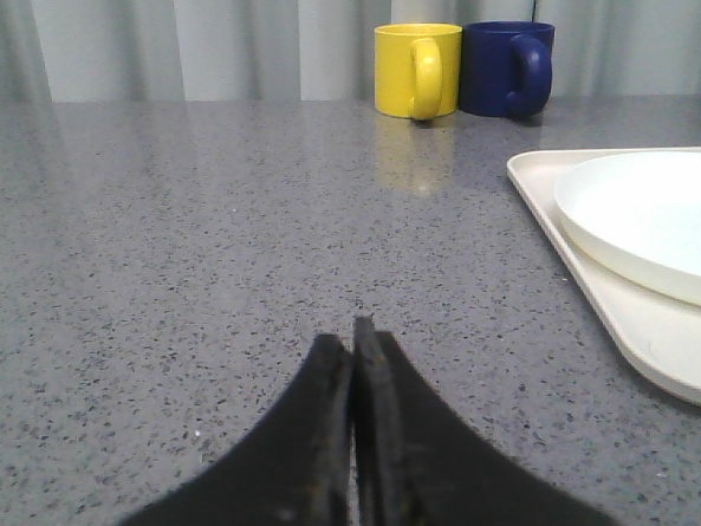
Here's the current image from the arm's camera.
the point at [481, 317] distance from lens	26.3cm
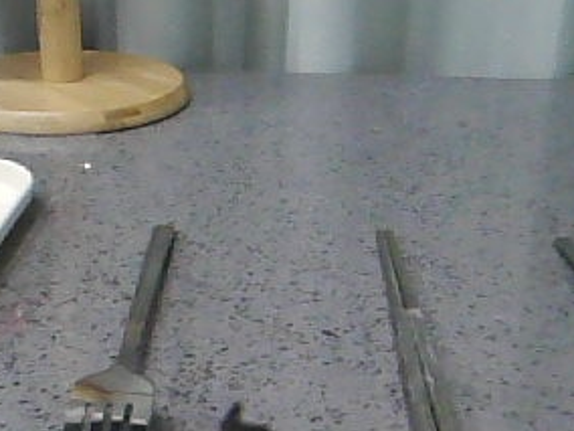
the point at [488, 411] distance from lens	30.4cm
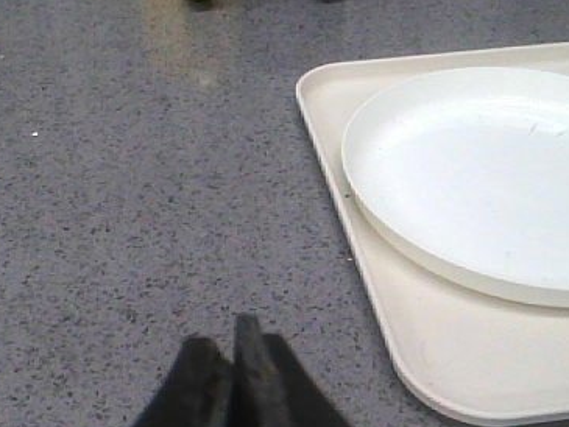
the point at [270, 349] distance from lens	11.2cm
